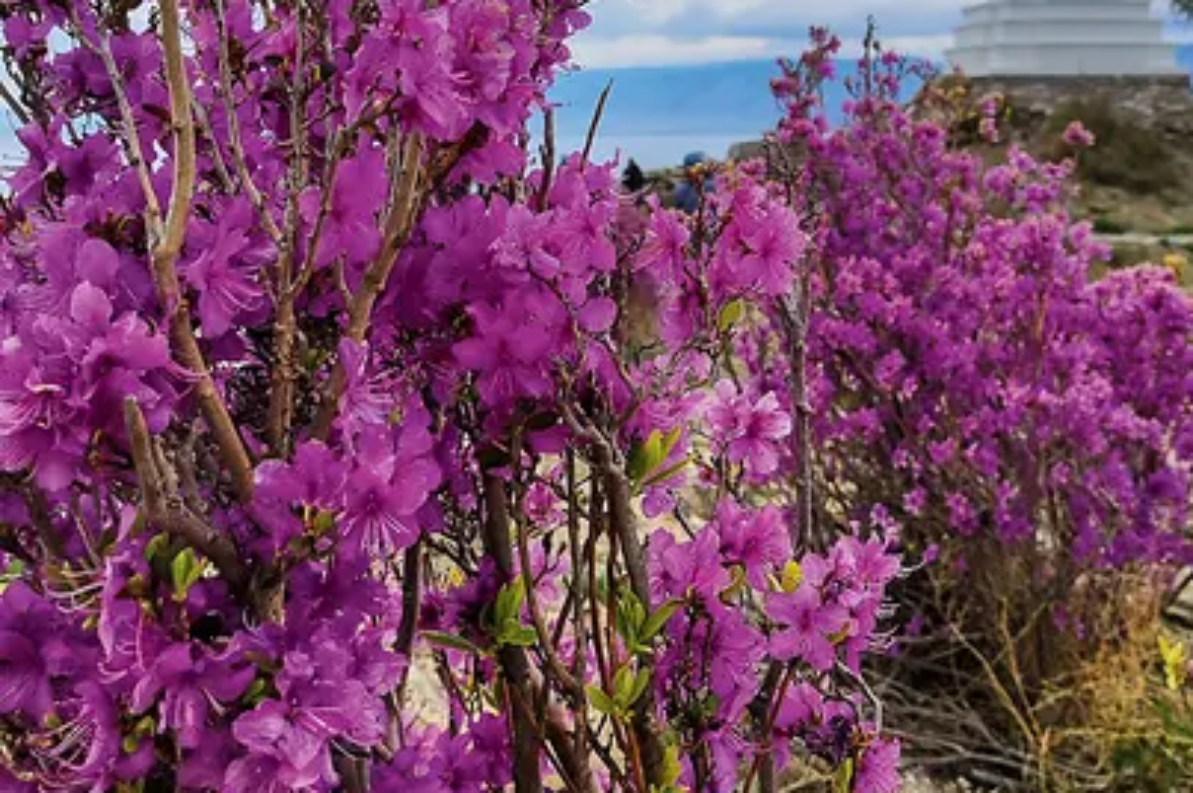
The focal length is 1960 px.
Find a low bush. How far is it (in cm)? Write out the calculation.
Pixel: (1002, 380)
Edges: (782, 78), (1144, 593)
Apparent size = sqrt((1144 - 782)^2 + (593 - 78)^2) = 629 px
Real size ≈ 138.1 cm
Depth = focal length * real size / apparent size = 1960 * 138.1 / 629 = 430.3 cm
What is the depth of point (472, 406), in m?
3.064
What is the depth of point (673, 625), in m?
3.094
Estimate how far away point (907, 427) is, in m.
4.295
